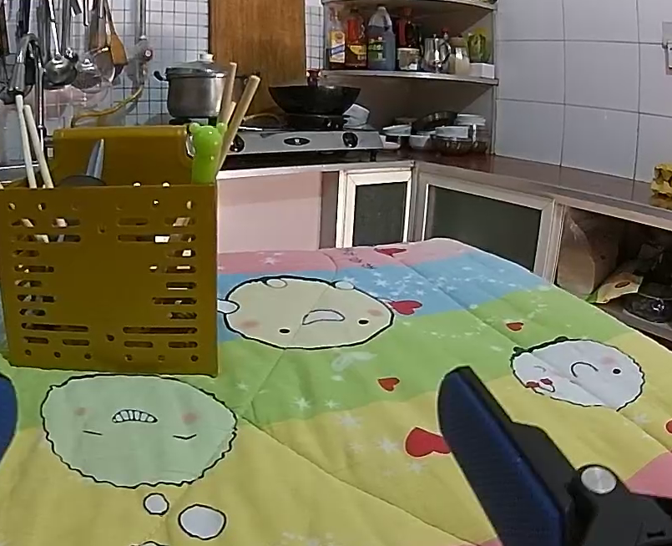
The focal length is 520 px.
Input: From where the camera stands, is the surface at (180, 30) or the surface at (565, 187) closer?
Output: The surface at (565, 187)
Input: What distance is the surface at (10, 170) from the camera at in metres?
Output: 1.21 meters
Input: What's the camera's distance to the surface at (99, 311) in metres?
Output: 0.31 meters
